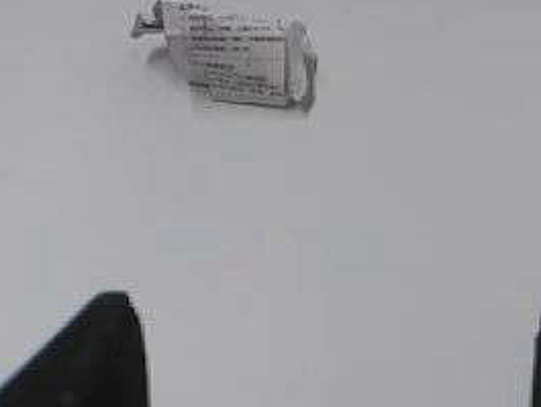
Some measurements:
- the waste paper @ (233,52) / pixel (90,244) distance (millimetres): 99
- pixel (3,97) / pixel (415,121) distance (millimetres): 183
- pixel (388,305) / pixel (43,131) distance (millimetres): 170
